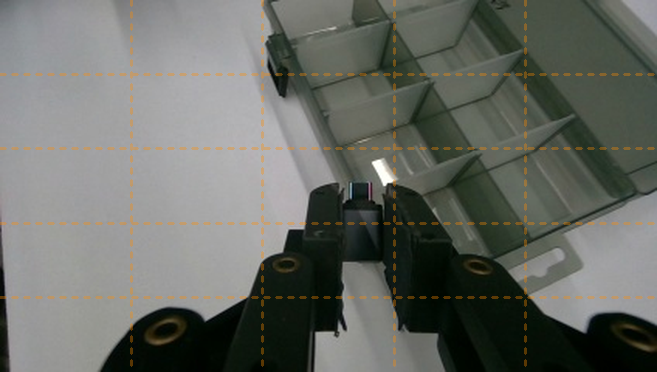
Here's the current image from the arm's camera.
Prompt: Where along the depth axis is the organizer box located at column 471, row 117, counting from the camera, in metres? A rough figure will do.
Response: 0.23 metres

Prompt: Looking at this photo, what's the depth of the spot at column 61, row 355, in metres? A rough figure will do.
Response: 0.16 metres

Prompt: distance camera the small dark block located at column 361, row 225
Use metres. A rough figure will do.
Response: 0.09 metres

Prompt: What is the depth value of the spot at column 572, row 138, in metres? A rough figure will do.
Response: 0.19 metres

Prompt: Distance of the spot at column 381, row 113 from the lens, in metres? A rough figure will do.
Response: 0.20 metres

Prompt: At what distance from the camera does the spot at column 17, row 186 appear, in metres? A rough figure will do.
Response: 0.20 metres

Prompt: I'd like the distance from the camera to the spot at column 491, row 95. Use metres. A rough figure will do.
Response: 0.23 metres

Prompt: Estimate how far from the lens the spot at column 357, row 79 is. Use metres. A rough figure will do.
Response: 0.24 metres

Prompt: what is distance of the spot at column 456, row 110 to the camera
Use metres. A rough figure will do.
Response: 0.23 metres

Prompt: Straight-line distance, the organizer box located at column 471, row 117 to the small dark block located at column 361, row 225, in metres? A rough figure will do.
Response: 0.17 metres

